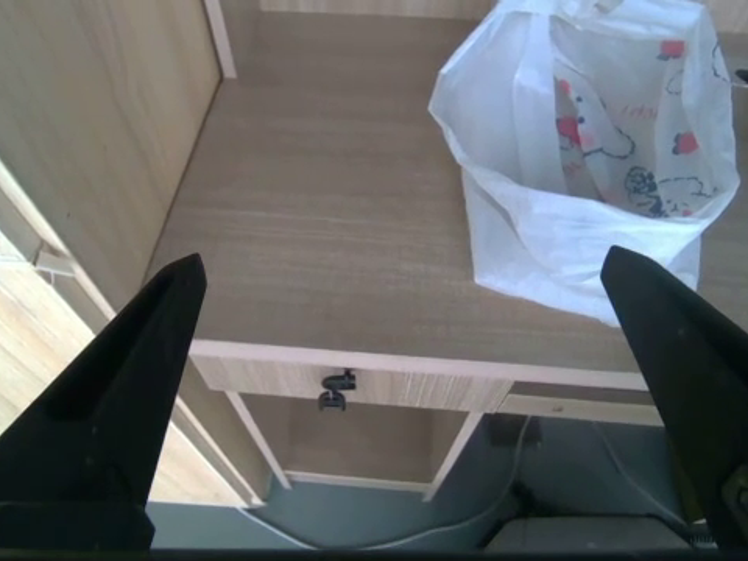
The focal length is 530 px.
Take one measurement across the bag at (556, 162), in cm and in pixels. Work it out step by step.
Actual size ≈ 19.9 cm
Endpoints: (457, 162), (736, 162)
Size in pixels = 736 − 457 = 279 px
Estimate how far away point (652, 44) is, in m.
0.480
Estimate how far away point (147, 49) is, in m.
0.396
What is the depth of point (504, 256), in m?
0.388
